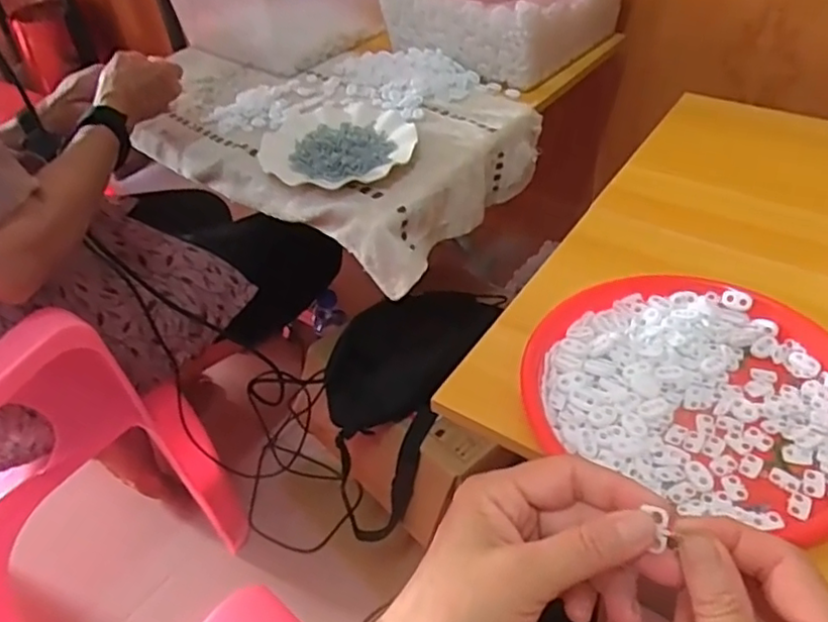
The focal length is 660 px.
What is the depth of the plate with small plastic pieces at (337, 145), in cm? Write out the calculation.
Edge pixels: (258, 160), (416, 130)
Real size ≈ 19.6 cm
Size in the image = √((416 - 258)² + (160 - 130)²) = 161 px
Distance from the camera = focal length · real size / size in the image = 660 · 19.6 / 161 = 80.3 cm
